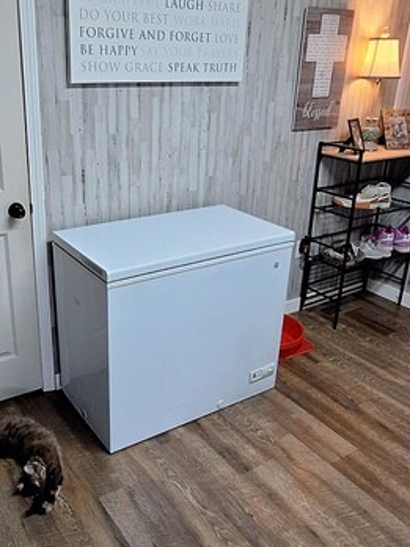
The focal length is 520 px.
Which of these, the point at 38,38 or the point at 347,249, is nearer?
the point at 38,38

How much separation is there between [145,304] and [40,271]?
1.94ft

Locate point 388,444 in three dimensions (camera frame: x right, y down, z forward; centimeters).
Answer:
(76, 73, 230)

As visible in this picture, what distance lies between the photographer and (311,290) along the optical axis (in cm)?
351

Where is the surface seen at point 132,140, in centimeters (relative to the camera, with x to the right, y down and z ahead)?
(-34, -60, 236)

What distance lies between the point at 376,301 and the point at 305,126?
4.51 feet

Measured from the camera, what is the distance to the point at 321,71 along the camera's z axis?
2.96 metres

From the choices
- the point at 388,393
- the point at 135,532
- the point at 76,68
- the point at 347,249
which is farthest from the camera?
the point at 347,249

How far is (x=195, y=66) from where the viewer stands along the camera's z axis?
7.98 ft

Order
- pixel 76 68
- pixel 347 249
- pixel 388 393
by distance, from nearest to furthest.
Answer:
pixel 76 68, pixel 388 393, pixel 347 249

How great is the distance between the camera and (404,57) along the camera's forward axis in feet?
11.2

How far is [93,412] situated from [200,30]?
175 cm

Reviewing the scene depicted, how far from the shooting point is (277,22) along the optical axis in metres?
2.69

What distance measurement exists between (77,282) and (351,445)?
1.33 metres

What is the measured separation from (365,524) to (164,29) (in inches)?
82.9

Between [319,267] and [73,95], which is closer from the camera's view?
[73,95]

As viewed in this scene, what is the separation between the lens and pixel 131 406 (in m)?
2.07

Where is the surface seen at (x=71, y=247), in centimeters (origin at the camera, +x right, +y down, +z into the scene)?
(-54, -10, 204)

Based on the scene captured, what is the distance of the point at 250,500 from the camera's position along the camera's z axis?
1931 millimetres

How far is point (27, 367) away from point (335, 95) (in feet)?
7.39

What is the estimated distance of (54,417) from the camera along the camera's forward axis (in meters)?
2.28

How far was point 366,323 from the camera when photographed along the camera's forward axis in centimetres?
337

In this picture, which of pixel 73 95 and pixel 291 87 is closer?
pixel 73 95
